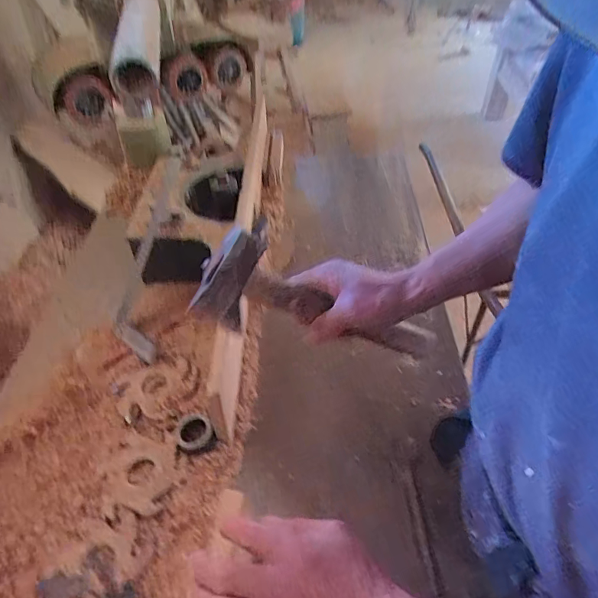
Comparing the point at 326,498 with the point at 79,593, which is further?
the point at 326,498

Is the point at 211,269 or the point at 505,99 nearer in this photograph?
the point at 211,269

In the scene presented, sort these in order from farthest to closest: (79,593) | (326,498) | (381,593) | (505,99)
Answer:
(505,99) > (326,498) > (79,593) > (381,593)

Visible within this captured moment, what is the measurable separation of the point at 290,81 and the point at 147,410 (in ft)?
6.459

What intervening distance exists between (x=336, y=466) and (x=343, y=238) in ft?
1.416

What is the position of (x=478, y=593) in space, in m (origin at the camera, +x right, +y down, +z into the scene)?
(0.184, 0.302, 0.482)

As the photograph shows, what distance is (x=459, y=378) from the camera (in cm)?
68.4

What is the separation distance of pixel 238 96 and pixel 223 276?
2.444 metres

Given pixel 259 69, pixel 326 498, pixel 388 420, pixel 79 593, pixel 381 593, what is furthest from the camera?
pixel 259 69

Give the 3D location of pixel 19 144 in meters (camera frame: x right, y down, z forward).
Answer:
(-0.906, -0.502, 1.517)

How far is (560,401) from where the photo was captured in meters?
0.286

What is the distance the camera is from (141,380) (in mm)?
672

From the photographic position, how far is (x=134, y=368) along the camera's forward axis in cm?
68.8

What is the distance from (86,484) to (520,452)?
1.647 ft

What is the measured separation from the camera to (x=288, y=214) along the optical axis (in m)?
0.919

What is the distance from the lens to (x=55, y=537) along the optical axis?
0.538 meters

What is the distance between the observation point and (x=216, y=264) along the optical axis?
429 mm

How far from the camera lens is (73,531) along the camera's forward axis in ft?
1.755

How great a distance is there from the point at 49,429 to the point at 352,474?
408 mm

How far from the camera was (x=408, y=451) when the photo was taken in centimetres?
61.8

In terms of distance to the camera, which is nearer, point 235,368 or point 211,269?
point 211,269

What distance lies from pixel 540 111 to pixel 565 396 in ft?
0.877

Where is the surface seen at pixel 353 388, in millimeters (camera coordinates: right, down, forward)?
(80, 130, 685)
